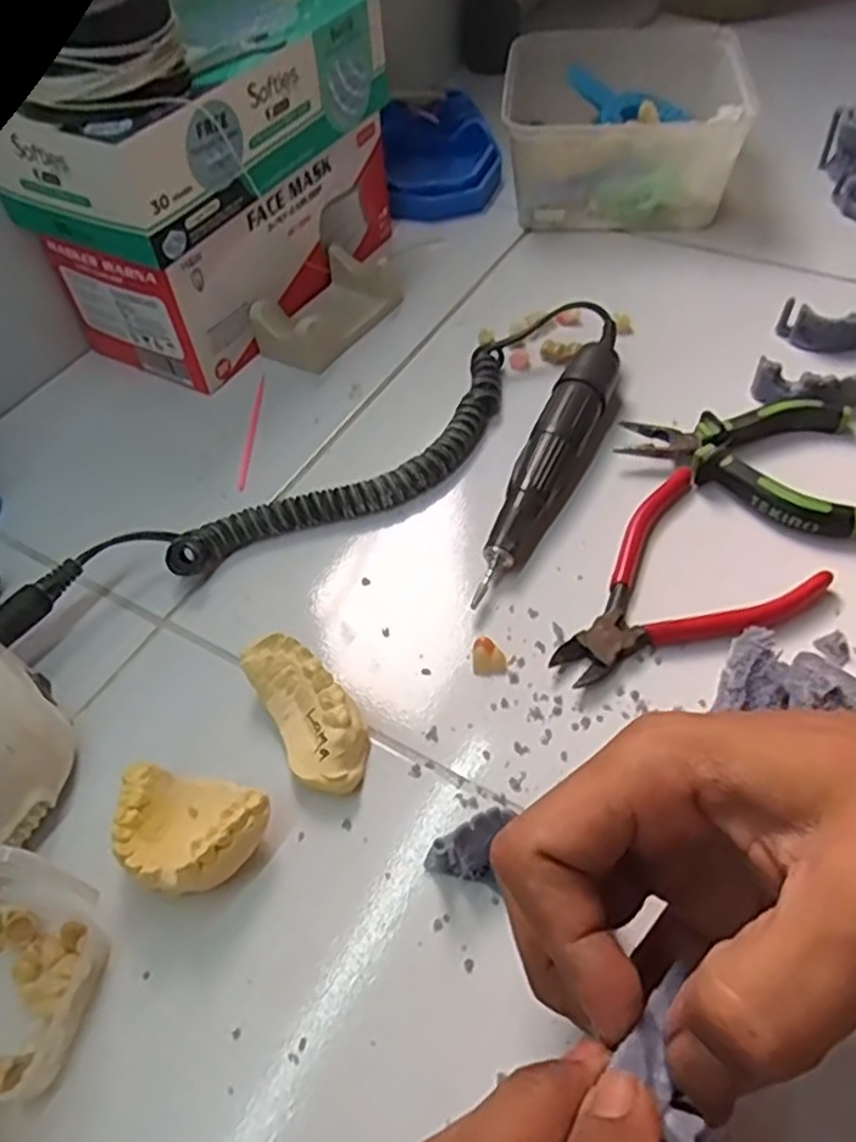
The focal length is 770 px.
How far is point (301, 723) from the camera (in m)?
0.301
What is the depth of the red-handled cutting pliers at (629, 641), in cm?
34.1
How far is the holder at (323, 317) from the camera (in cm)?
48.1
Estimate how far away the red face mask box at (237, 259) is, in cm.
49.0
